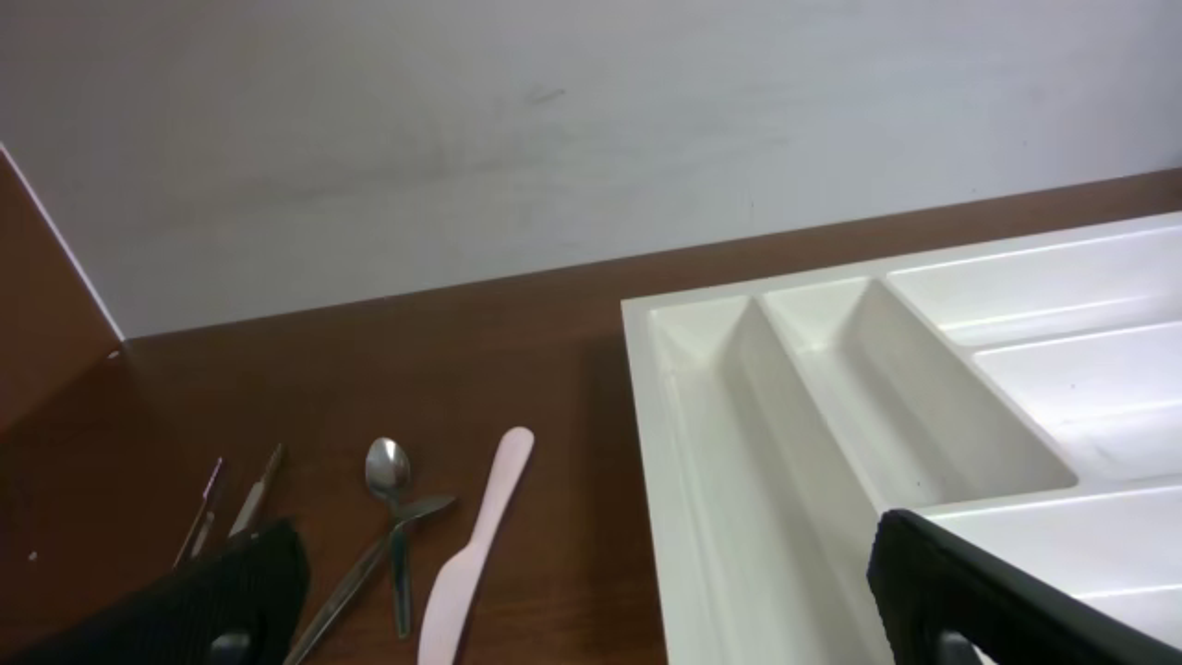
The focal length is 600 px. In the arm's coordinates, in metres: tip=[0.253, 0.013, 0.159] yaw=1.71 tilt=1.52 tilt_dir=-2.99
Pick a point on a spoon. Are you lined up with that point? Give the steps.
Spoon: at (388, 462)
Going straight down, the gripper lands: below the image
Gap right in the image ≈ -0.155 m
Gap up in the image ≈ 0.216 m
Image right, in the arm's axes = (cos(yaw), sin(yaw)) = (cos(1.71), sin(1.71)) = (-0.139, 0.990)
Image up, in the arm's axes = (-sin(yaw), cos(yaw)) = (-0.990, -0.139)
Move = gap right * image right + gap up * image up = -0.155 * (-0.139, 0.990) + 0.216 * (-0.990, -0.139) = (-0.192, -0.183) m
Goal = tip + move = (0.253, 0.013) + (-0.192, -0.183) = (0.061, -0.170) m
Distance to move = sqrt((-0.192)^2 + (-0.183)^2) = 0.265 m
Lined up (within 0.02 m)? 0.265 >= 0.02, so no
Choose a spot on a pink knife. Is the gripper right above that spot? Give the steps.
Pink knife: at (453, 590)
Going straight down, the gripper lands: below the image
Gap right in the image ≈ -0.101 m
Gap up in the image ≈ 0.132 m
Image right, in the arm's axes = (cos(yaw), sin(yaw)) = (cos(1.71), sin(1.71)) = (-0.139, 0.990)
Image up, in the arm's axes = (-sin(yaw), cos(yaw)) = (-0.990, -0.139)
Move = gap right * image right + gap up * image up = -0.101 * (-0.139, 0.990) + 0.132 * (-0.990, -0.139) = (-0.117, -0.118) m
Goal = tip + move = (0.253, 0.013) + (-0.117, -0.118) = (0.136, -0.105) m
Distance to move = sqrt((-0.117)^2 + (-0.118)^2) = 0.166 m
Lined up (within 0.02 m)? 0.166 >= 0.02, so no
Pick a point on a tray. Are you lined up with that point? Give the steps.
Tray: at (946, 385)
Going straight down, the gripper lands: below the image
Gap right in the image ≈ 0.176 m
Gap up in the image ≈ 0.213 m
Image right, in the arm's axes = (cos(yaw), sin(yaw)) = (cos(1.71), sin(1.71)) = (-0.139, 0.990)
Image up, in the arm's axes = (-sin(yaw), cos(yaw)) = (-0.990, -0.139)
Move = gap right * image right + gap up * image up = 0.176 * (-0.139, 0.990) + 0.213 * (-0.990, -0.139) = (-0.235, 0.145) m
Goal = tip + move = (0.253, 0.013) + (-0.235, 0.145) = (0.018, 0.158) m
Distance to move = sqrt((-0.235)^2 + 0.145^2) = 0.276 m
Lined up (within 0.02 m)? 0.276 >= 0.02, so no
